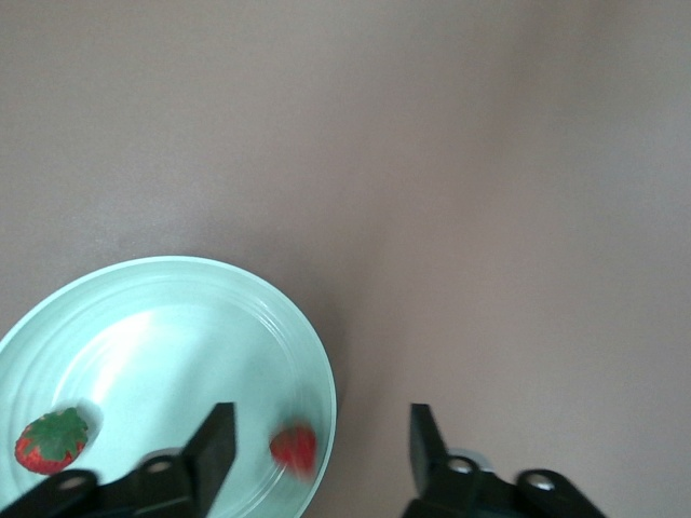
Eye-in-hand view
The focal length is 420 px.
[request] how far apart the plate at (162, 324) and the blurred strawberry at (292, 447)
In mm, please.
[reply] 114 millimetres
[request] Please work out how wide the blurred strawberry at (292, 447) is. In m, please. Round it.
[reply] 0.03 metres
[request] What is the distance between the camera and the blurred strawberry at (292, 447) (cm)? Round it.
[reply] 27 centimetres
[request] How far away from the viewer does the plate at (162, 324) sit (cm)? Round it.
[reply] 26 centimetres
